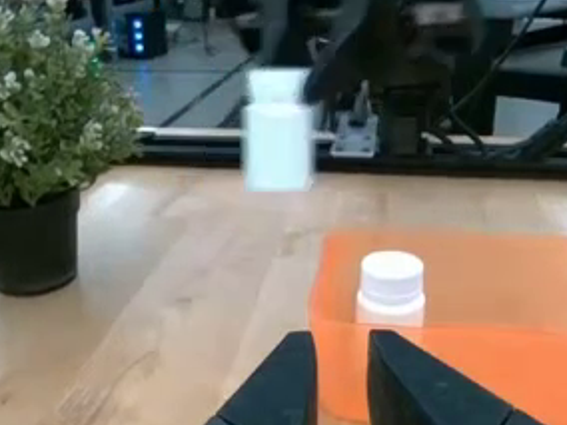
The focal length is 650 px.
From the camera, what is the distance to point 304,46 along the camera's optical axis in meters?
0.416

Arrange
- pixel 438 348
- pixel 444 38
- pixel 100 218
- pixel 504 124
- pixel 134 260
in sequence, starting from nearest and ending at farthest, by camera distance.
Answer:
pixel 438 348 → pixel 444 38 → pixel 134 260 → pixel 100 218 → pixel 504 124

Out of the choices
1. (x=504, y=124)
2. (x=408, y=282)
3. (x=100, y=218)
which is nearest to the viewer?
(x=408, y=282)

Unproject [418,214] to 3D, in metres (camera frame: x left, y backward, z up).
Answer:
(-0.129, -0.619, -0.002)

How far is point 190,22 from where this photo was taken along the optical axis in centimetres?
432.5

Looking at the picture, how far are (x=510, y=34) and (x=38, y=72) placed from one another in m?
0.845

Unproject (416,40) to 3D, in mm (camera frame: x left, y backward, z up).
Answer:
(-81, -397, 104)

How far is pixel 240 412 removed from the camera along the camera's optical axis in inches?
2.93

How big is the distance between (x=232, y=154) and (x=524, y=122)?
0.536 m

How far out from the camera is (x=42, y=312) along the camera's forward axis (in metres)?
0.460

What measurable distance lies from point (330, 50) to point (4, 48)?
0.669ft

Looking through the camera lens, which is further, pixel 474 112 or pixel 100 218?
pixel 474 112

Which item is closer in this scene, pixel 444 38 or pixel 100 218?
pixel 444 38

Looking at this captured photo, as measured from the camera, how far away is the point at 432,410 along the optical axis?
0.075 metres

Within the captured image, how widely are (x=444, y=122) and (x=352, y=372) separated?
0.484 metres

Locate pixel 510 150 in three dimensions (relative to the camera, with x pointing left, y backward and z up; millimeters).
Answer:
(-251, -720, 68)

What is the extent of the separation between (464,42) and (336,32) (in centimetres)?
7.9

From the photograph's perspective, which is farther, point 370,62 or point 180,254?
point 180,254

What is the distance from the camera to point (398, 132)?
737mm

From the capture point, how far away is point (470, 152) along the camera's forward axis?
0.733 metres

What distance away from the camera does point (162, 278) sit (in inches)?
19.98

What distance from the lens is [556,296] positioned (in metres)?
0.415

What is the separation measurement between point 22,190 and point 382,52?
0.246 meters
